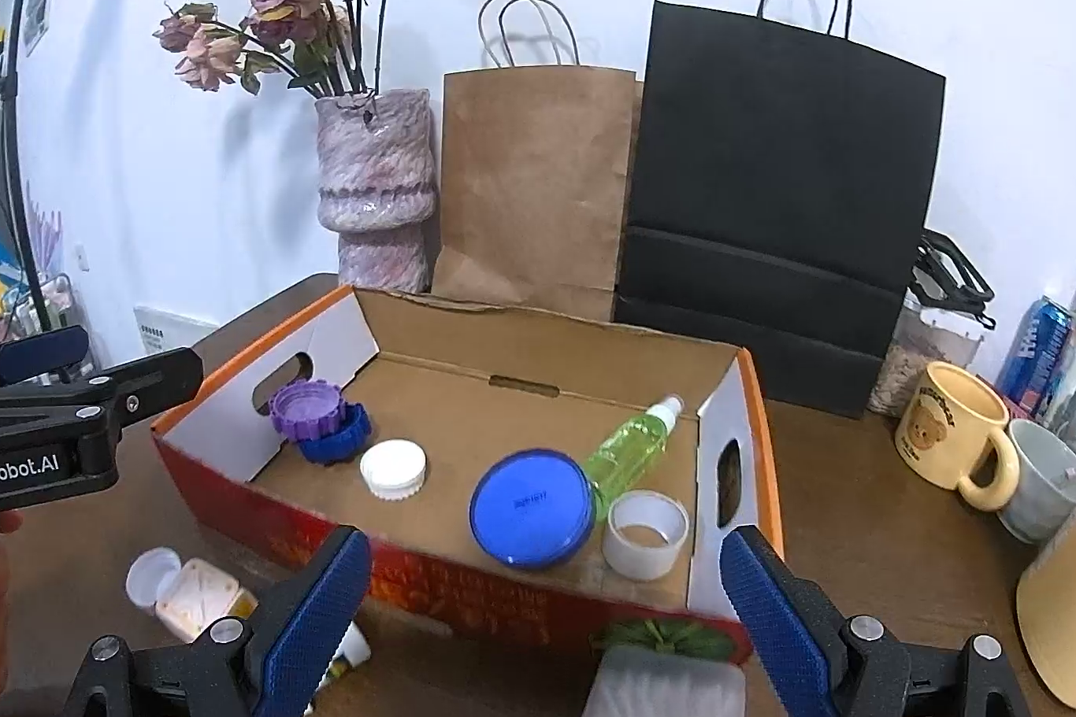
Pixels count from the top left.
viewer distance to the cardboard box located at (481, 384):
39.2cm
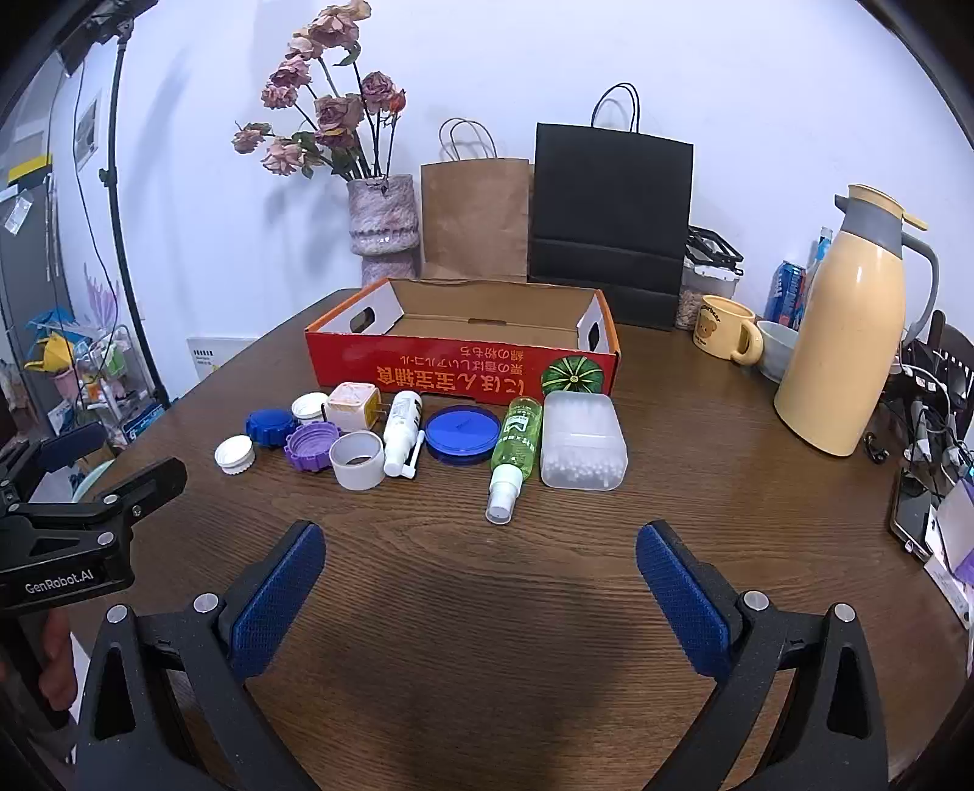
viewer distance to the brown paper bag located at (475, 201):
57.8cm
